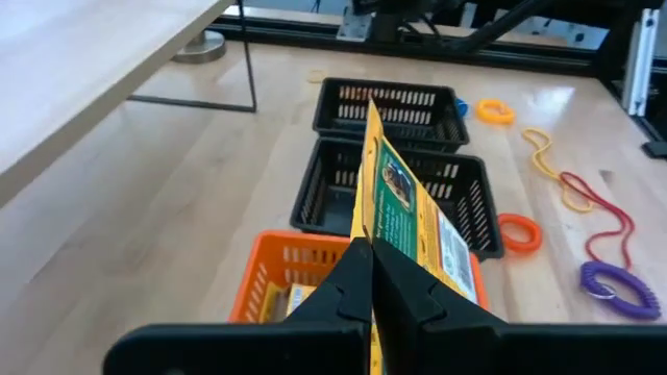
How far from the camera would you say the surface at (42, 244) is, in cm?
Maybe 29.1 cm.
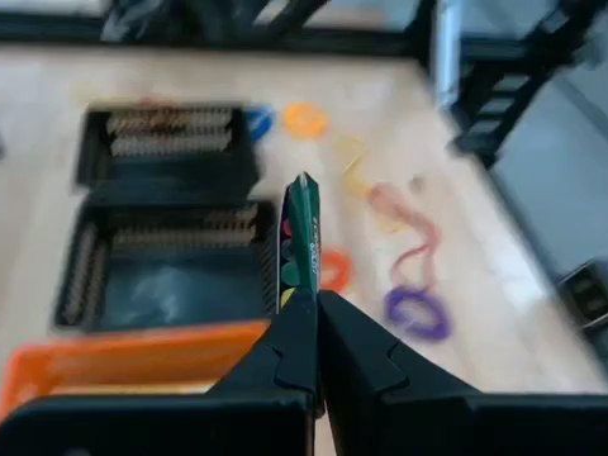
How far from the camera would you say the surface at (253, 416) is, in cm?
Maybe 3.5 cm.
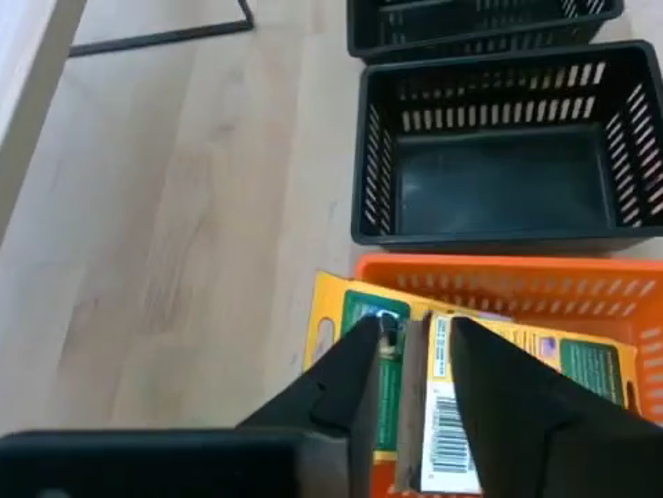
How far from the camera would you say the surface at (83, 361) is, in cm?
Maybe 29.6 cm.
